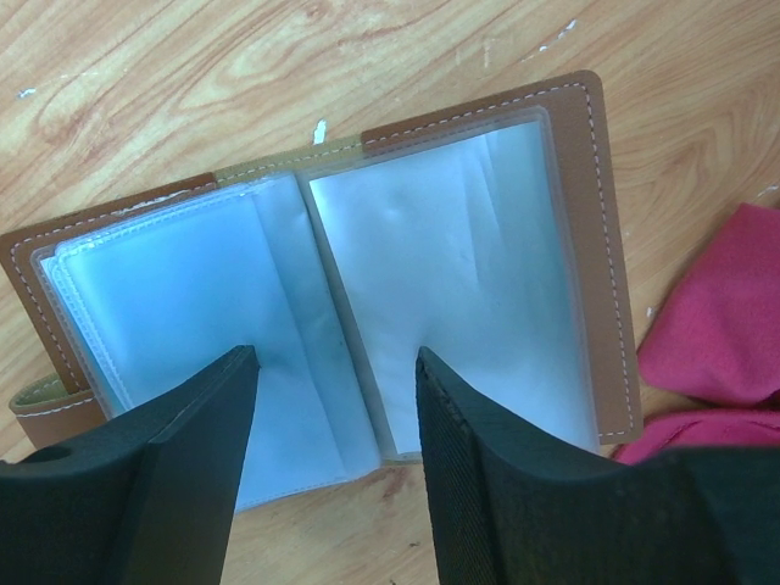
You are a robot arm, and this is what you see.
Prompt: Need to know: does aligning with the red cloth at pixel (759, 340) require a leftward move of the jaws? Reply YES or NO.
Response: NO.

